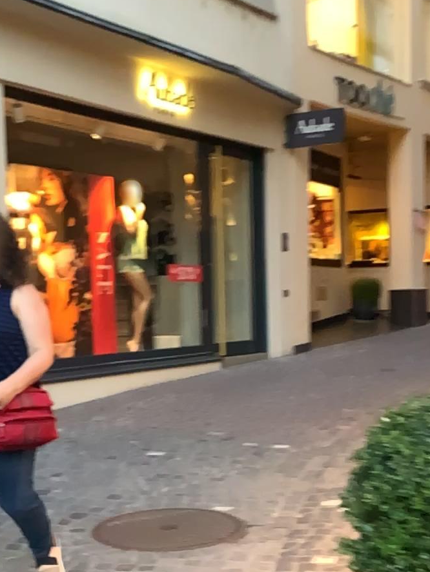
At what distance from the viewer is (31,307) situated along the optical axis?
11.6 ft

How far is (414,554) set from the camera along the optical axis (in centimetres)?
180

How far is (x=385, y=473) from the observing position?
194cm

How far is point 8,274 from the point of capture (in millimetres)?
3570

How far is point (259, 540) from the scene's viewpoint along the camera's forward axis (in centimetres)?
455

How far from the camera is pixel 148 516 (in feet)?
16.2
